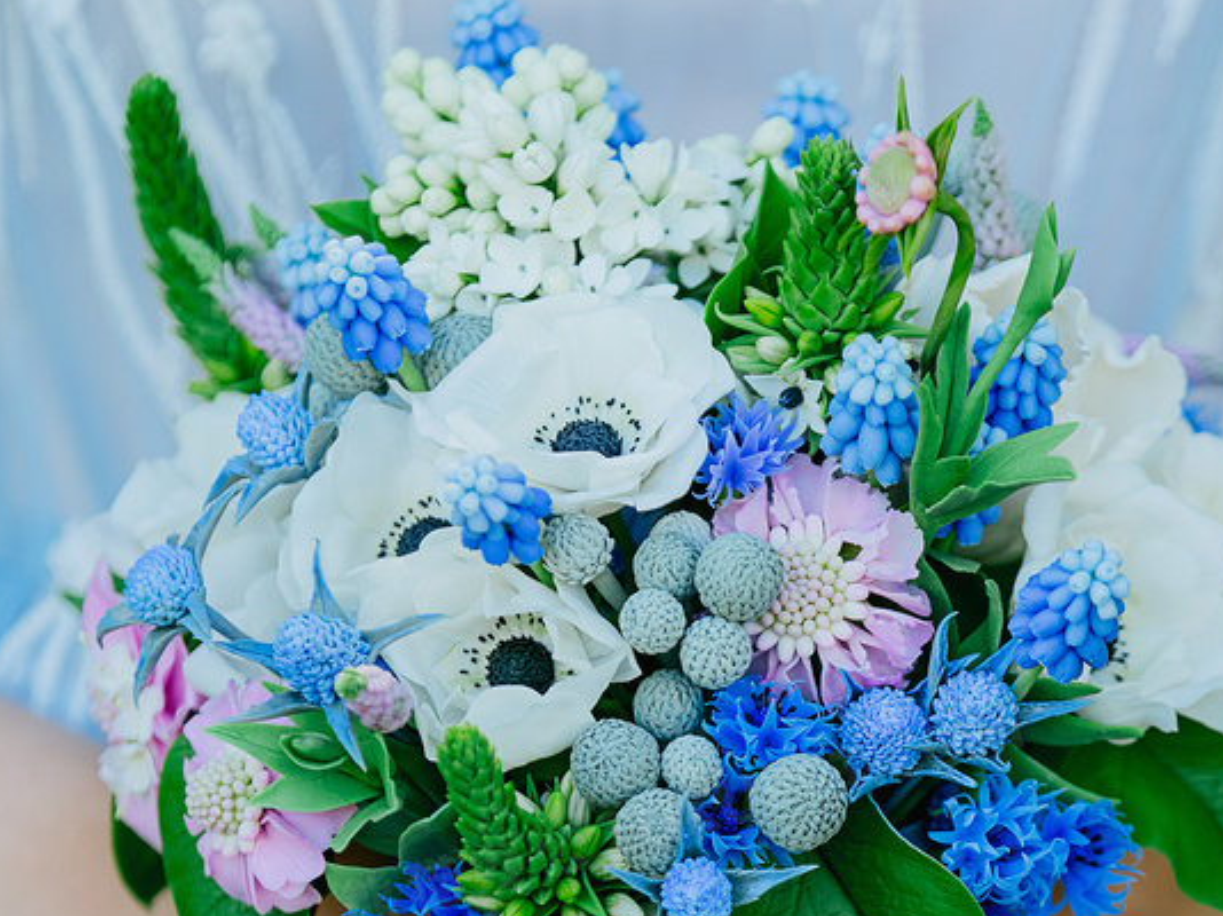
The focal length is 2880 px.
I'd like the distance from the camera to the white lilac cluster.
approximately 66.7cm

